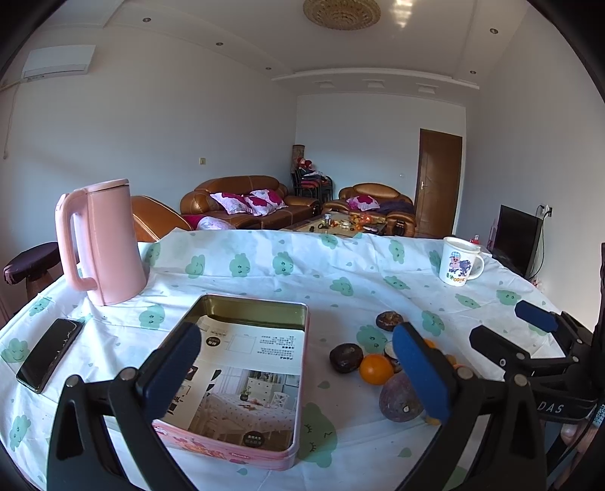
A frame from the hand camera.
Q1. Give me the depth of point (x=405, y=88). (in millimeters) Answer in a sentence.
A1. From the viewpoint of this photo, point (x=405, y=88) is 2968 mm away.

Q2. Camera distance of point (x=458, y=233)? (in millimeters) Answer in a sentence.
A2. Point (x=458, y=233) has a depth from the camera of 3548 mm.

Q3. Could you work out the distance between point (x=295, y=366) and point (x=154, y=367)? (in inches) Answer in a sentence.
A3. The distance of point (x=295, y=366) from point (x=154, y=367) is about 8.1 in.

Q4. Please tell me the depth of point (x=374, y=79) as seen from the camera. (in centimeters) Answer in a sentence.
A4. Point (x=374, y=79) sits 293.3 cm from the camera.

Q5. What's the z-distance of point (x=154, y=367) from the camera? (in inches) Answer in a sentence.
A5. Looking through the camera, point (x=154, y=367) is about 2.6 in away.

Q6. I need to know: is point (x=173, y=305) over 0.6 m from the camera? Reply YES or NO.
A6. NO

